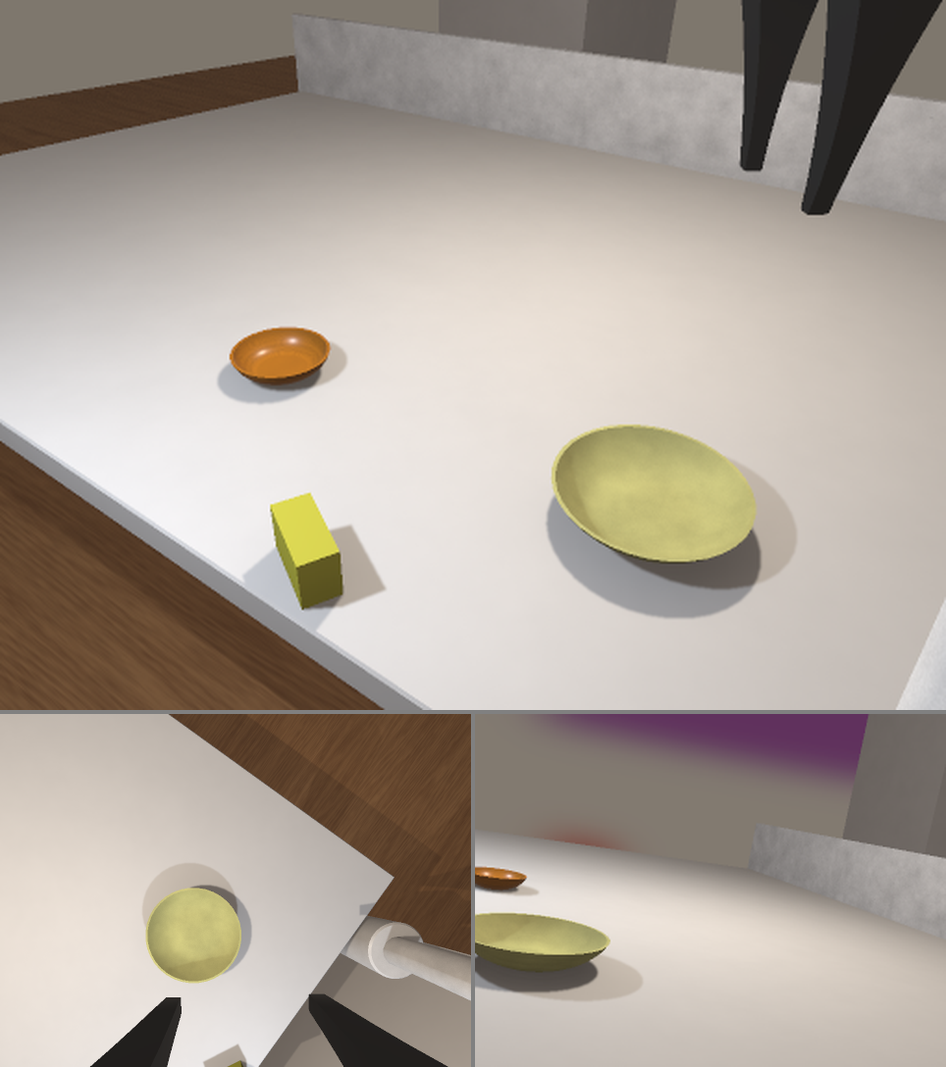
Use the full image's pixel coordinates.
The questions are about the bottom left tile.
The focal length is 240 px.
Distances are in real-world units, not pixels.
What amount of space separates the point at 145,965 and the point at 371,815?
1102mm

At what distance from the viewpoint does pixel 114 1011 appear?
1.220ft

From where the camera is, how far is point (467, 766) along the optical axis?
3.657ft

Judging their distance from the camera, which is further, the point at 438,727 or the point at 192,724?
the point at 438,727

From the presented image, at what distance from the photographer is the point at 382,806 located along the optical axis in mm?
1082

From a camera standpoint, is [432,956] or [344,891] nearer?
[432,956]

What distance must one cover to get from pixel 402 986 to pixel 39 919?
2.624 feet

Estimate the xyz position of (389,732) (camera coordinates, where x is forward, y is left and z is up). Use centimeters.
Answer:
(107.7, -65.0, 67.6)

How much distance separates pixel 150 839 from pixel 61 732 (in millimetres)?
219

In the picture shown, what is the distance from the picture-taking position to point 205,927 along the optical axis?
1.245ft

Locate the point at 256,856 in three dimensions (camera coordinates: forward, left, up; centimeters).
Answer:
(38.9, -3.1, 5.5)

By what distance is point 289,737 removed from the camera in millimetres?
1034

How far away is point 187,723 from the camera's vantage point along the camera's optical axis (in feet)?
3.244

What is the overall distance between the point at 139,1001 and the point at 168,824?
29.1cm

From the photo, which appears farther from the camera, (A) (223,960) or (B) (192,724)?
(B) (192,724)

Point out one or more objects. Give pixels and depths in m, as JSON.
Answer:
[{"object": "bowl", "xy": [194, 934], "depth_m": 0.378}]

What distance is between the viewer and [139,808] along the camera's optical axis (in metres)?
0.368

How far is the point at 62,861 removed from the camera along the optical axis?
1.175 ft
